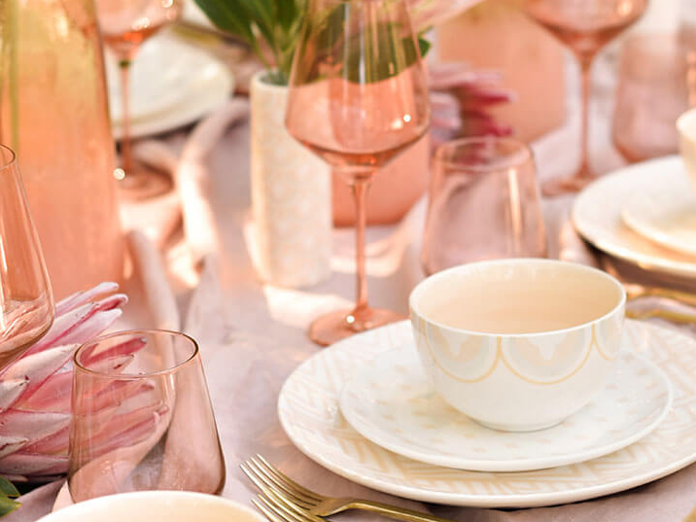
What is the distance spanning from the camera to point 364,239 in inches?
34.9

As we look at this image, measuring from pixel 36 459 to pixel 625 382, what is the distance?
1.09 ft

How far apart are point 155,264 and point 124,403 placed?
1.21ft

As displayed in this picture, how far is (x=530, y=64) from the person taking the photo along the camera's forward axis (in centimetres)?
124

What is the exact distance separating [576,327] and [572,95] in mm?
788

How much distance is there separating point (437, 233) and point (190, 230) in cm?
25

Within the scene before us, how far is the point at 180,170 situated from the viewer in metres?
1.09

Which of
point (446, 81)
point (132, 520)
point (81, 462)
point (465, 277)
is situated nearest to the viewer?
point (132, 520)

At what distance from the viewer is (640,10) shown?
1.11 metres

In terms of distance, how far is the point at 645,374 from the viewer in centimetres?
71

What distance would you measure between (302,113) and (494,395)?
0.87ft

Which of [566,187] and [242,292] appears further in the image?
[566,187]

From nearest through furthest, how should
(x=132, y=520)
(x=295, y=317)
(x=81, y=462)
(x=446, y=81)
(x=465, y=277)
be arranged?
(x=132, y=520) < (x=81, y=462) < (x=465, y=277) < (x=295, y=317) < (x=446, y=81)

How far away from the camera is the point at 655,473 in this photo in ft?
1.99

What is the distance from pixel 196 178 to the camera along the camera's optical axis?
1.08 metres

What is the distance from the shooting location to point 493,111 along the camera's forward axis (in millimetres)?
1189

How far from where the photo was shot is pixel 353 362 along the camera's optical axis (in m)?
0.75

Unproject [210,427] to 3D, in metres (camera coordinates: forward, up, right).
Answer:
(0.59, -0.08, -0.07)

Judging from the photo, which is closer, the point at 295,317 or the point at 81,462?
the point at 81,462

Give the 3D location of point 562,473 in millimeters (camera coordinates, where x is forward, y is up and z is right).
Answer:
(625, -110, 110)

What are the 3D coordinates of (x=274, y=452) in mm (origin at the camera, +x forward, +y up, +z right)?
(692, -108, -41)

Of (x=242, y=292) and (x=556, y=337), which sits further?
(x=242, y=292)

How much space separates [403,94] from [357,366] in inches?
7.2
